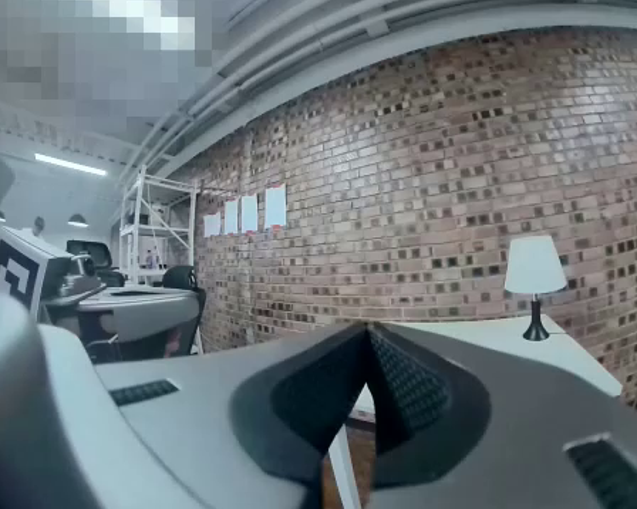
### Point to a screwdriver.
I can't spot any screwdriver.

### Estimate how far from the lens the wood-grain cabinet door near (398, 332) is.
The camera can't see the wood-grain cabinet door from here.

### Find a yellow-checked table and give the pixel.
I don't see the yellow-checked table anywhere in the frame.

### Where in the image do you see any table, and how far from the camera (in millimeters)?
(482, 340), 611 mm

